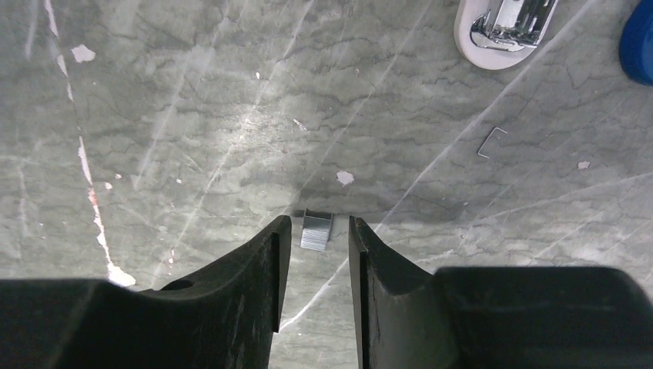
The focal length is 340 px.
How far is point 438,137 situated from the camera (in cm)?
13.4

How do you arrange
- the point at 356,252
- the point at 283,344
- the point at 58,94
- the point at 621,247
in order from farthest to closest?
1. the point at 283,344
2. the point at 621,247
3. the point at 58,94
4. the point at 356,252

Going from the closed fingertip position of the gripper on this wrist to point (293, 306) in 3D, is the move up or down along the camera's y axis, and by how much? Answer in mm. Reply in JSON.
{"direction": "down", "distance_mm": 53}

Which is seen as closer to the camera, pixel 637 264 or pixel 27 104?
pixel 27 104

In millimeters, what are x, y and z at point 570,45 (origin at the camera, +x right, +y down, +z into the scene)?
(82, -47, 113)

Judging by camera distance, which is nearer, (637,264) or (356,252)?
(356,252)

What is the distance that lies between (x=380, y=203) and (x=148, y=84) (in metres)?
0.11

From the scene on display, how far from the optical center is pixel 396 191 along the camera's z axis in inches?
5.83

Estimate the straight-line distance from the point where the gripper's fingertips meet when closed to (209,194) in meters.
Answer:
0.05

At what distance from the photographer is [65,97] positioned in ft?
0.44

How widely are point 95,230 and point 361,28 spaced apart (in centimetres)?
16.5

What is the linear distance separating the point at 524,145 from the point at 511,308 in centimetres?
12.0

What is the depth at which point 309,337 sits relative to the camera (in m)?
0.21

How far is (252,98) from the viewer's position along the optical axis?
0.13 m

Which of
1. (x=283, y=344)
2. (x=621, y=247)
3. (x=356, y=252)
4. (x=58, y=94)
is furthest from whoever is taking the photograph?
(x=283, y=344)

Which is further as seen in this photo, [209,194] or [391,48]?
[209,194]

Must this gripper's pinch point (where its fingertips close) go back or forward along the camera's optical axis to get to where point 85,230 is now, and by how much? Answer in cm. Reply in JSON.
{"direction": "forward", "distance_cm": 2.4}

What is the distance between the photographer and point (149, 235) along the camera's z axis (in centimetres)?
17.2

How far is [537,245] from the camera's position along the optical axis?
0.519ft

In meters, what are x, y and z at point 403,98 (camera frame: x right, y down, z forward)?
(0.027, -0.032, 0.127)

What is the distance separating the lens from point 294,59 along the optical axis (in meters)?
0.12

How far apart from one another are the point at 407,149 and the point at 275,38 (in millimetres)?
67

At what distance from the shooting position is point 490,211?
150 millimetres

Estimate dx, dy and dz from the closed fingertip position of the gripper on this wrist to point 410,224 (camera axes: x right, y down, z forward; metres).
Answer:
(0.042, 0.001, 0.008)

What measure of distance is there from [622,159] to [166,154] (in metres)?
0.19

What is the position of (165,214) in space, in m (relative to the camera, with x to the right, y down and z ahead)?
(-0.082, 0.015, 0.164)

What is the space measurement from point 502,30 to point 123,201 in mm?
175
